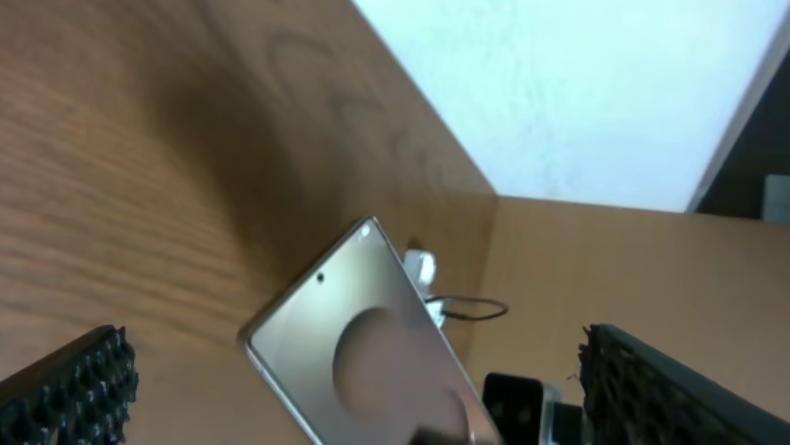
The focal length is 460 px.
[INFO] depth of the phone: 0.178 m.
[INFO] gripper-frame in-plane end effector move to the phone: 0.000 m right, 0.064 m down.
